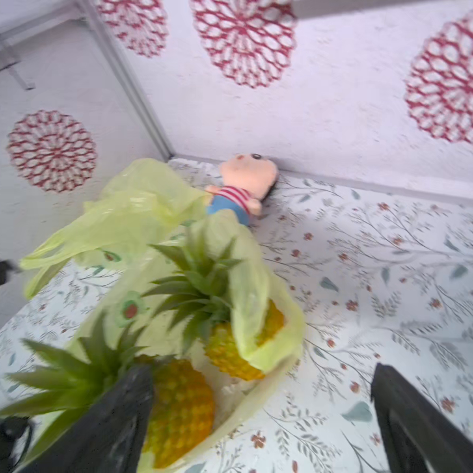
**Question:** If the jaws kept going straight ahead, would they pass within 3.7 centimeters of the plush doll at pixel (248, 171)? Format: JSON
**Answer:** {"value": false}

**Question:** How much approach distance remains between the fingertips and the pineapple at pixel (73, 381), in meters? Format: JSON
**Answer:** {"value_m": 0.068}

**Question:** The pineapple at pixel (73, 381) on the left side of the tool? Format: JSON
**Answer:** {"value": true}

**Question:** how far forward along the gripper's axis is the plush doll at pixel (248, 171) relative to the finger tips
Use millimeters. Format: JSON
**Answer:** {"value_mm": 439}

